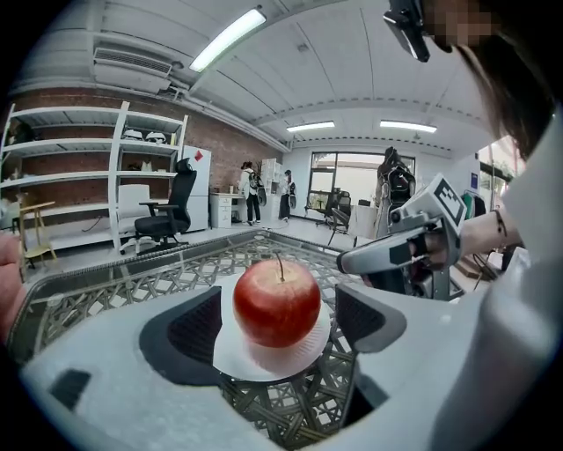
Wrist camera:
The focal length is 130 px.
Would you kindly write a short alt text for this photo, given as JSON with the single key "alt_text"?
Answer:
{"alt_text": "Fisheye view of a gripper around a red apple on a patterned table, with shelves and people in the room behind"}
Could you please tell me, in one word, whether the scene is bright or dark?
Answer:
Bright
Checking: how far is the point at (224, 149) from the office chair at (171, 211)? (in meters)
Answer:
2.61m
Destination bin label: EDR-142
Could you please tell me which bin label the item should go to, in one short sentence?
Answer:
The item should go to the bin labelled EDR-142.
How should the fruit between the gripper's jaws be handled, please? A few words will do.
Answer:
Grip gently to avoid bruising
